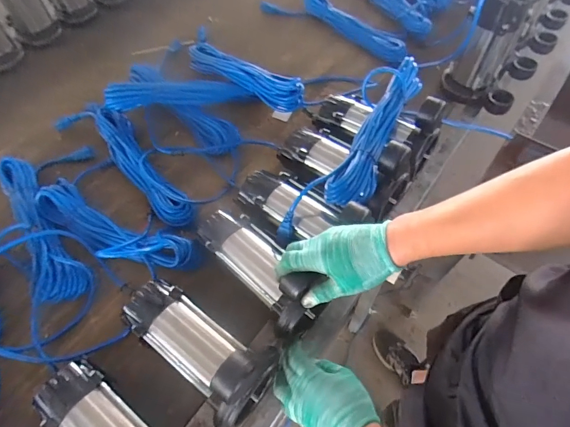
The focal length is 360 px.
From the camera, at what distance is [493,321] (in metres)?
0.406

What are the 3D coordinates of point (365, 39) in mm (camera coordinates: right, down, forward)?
(209, -455, 952)

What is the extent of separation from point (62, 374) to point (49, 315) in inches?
5.65

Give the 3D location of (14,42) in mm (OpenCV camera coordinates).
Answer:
(-705, -446, 944)

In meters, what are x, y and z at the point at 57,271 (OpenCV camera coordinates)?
(-0.382, 0.098, 0.606)

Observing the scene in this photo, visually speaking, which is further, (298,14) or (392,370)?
(392,370)

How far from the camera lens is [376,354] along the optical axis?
130.0 cm

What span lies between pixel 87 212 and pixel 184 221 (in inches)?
6.94

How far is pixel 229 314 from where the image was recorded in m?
0.621

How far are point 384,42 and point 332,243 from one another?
706 mm

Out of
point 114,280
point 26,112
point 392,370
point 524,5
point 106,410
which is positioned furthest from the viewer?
point 392,370

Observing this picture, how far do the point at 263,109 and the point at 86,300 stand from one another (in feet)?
1.746

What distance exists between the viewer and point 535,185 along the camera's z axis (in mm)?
353

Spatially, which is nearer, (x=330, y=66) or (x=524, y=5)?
(x=524, y=5)

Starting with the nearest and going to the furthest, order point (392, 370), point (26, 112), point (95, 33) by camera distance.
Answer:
point (26, 112)
point (95, 33)
point (392, 370)

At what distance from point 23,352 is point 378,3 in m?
1.152

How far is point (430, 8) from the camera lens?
982 millimetres

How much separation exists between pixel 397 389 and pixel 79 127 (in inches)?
49.08

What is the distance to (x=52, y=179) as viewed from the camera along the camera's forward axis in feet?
2.521

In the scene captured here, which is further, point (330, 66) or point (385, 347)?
point (385, 347)

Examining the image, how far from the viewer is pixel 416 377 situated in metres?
1.153

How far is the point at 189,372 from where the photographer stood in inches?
19.24

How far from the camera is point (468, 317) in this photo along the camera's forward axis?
46.3 cm
